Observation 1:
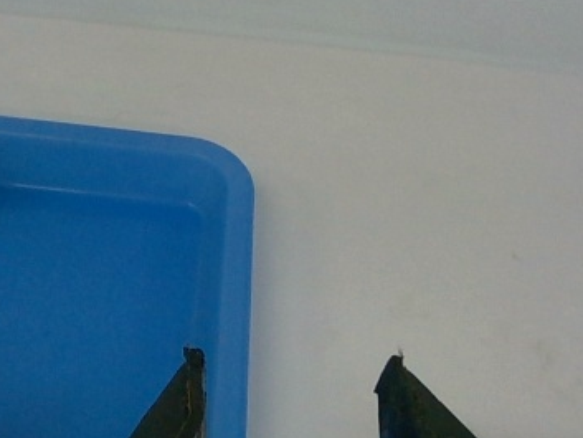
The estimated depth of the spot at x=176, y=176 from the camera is 345 millimetres.
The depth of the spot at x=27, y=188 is 341 millimetres.
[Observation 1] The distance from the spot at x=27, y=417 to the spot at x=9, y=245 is 93 millimetres.
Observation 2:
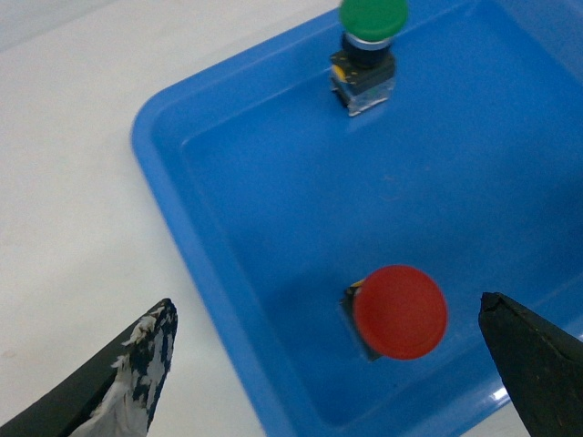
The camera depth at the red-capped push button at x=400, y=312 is 146 millimetres.
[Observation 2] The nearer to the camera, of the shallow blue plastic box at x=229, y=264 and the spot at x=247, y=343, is the spot at x=247, y=343.
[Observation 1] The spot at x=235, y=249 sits 303 millimetres from the camera.
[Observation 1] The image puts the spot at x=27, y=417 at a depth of 259 millimetres.
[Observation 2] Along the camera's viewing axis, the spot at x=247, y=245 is 237 millimetres out.
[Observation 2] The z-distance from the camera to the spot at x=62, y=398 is 66 millimetres.
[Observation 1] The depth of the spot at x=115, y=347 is 288 millimetres.
